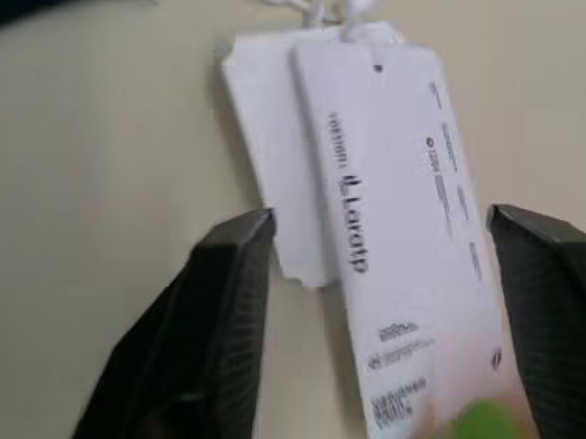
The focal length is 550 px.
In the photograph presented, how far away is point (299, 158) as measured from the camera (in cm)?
14.6

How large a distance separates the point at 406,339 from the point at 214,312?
89 mm

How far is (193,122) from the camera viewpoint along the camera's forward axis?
15.2cm

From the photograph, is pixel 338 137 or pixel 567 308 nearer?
pixel 567 308

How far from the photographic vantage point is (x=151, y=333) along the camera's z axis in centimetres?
7.0

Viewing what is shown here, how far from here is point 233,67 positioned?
14.7 cm

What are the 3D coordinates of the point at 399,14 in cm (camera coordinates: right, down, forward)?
(3.7, -7.1, 18.4)

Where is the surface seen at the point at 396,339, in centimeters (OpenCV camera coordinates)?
(2.7, 3.1, 14.4)

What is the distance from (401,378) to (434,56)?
9.8 centimetres

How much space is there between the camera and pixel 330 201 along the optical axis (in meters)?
0.142

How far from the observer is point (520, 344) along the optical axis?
0.285 feet

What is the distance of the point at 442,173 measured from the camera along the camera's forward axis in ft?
0.520

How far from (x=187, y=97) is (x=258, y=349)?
9.0 centimetres

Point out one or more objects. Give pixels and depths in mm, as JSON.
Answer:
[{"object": "paper tag", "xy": [381, 261], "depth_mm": 144}]

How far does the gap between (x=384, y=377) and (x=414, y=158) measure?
6.0cm

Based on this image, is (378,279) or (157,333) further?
(378,279)

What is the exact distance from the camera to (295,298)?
15.2 cm
